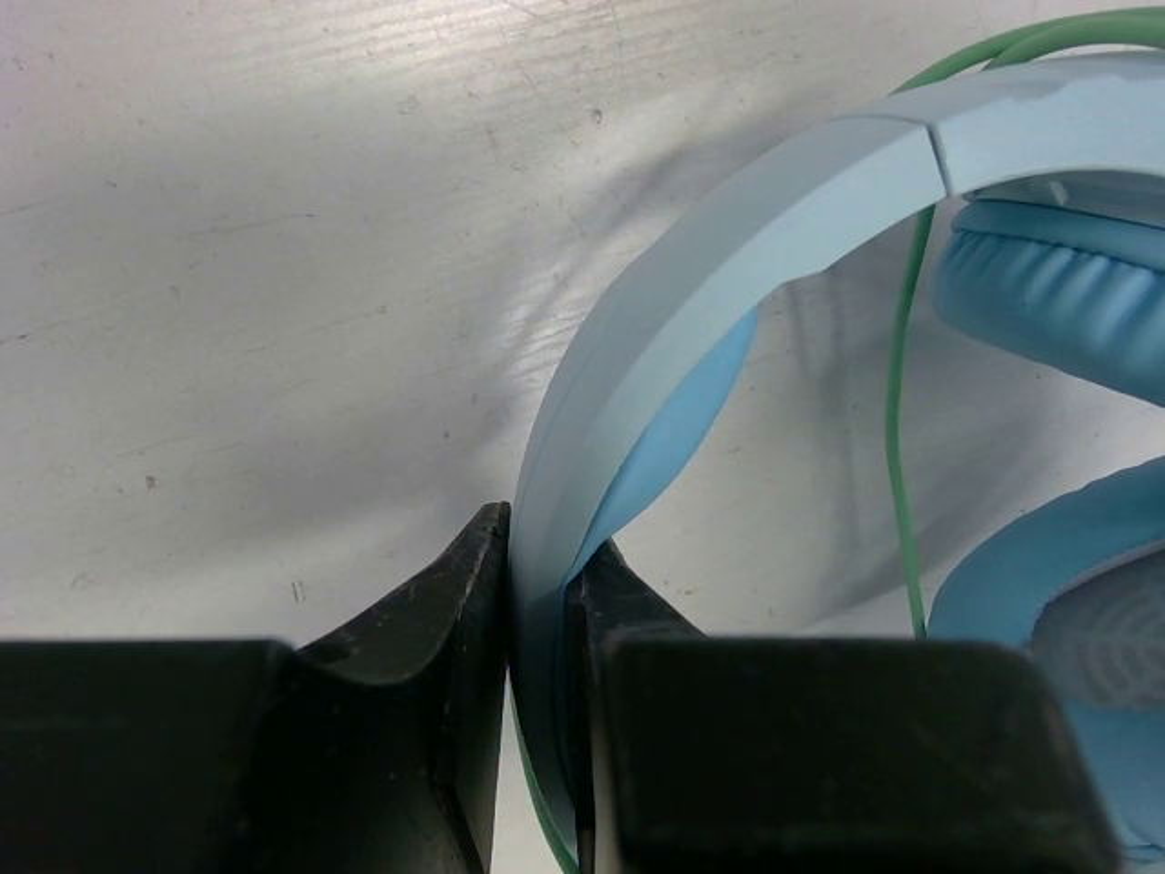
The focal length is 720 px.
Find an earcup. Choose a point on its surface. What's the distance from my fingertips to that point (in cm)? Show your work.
Where the fingertips would meet: pixel (542, 524), depth ≈ 14.9 cm
Earcup: pixel (1058, 286), depth ≈ 10.9 cm
Forward = object depth − fingertip depth = 10.9 − 14.9 = -4.0 cm
Right of the fingertips ≈ 8.1 cm
Down from the fingertips ≈ -4.1 cm
Straight-line distance = √(forward² + right² + down²) = √((-4.0)² + 8.1² + (-4.1)²) = 9.9 cm
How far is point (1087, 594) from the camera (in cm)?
15.3
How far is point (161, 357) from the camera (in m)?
0.156
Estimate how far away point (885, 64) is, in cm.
17.0
